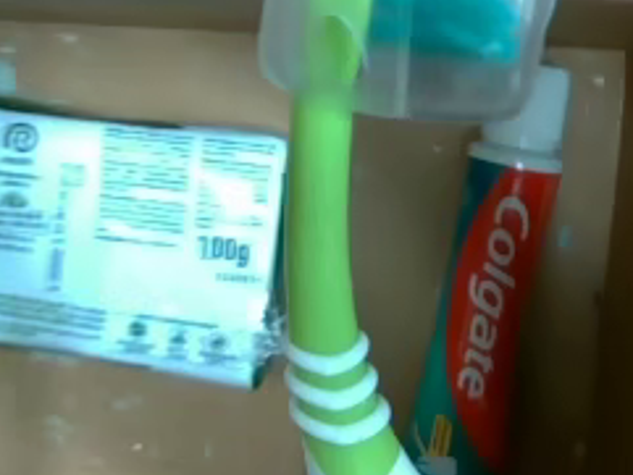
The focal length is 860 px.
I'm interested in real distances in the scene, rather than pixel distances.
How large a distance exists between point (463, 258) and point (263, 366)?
5.0cm

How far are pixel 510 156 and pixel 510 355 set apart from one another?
4.5 cm

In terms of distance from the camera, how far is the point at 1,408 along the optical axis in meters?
0.228

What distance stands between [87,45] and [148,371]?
0.083m

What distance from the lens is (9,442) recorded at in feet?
0.752

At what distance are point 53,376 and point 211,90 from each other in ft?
0.281

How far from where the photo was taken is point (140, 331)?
0.597 feet

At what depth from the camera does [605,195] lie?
203 mm

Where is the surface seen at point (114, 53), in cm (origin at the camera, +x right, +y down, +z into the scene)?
(-4.8, -4.4, 20.9)

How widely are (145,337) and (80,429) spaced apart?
0.061 meters

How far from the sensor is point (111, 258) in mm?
181

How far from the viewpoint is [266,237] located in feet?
0.575

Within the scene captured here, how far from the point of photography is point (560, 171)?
0.203 metres

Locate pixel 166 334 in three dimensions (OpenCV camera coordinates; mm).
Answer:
(-31, 21, 181)

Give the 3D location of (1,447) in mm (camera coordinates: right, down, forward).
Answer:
(-84, 56, 230)

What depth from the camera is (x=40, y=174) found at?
18.0 centimetres

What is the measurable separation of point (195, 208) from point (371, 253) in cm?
5.2

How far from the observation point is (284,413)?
0.730 feet
